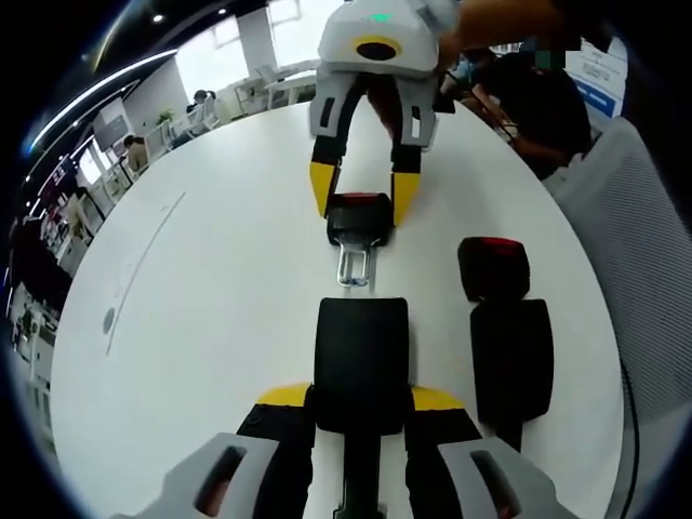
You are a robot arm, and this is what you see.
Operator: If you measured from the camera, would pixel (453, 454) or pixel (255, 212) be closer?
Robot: Pixel (453, 454).
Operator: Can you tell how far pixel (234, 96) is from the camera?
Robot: Around 262.8 cm.
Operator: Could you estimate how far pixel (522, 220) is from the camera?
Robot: Around 19.1 cm.
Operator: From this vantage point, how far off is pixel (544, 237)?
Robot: Around 17.8 cm.
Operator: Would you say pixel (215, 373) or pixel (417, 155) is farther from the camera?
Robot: Pixel (417, 155).
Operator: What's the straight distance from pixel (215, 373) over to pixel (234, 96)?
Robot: Around 450.0 cm.
